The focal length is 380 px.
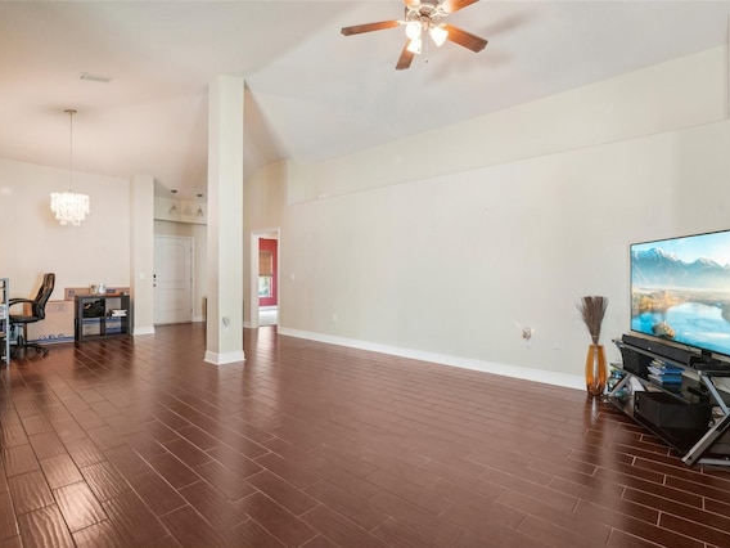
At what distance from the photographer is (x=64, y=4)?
11.0ft

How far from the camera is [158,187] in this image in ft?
27.5

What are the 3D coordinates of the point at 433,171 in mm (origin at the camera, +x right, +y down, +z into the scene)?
(1004, -1478, 5471)

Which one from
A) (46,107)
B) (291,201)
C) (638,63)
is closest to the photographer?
(638,63)

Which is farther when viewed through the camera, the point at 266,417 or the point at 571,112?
the point at 571,112

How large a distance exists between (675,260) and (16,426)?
17.8 feet

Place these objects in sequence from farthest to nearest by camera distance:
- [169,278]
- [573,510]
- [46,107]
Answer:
[169,278], [46,107], [573,510]

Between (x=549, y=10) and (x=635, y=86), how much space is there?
1.22m

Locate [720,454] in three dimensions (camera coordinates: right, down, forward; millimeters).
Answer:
(2392, 1214, 2479)

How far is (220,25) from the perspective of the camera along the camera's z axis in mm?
3843

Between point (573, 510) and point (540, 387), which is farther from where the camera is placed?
point (540, 387)

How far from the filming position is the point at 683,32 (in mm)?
3298

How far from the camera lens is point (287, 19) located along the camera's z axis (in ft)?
12.8

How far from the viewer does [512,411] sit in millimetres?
3356

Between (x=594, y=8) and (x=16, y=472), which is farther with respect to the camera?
(x=594, y=8)

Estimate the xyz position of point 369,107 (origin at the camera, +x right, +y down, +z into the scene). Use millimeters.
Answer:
(72, -2348, 5364)

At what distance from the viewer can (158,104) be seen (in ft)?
17.5

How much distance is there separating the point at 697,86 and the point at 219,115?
17.0ft

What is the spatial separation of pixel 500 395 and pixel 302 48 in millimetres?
4439

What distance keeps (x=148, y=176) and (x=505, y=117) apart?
678cm

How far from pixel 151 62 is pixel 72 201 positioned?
3037 millimetres

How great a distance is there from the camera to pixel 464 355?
194 inches

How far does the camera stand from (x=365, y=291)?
6.21m
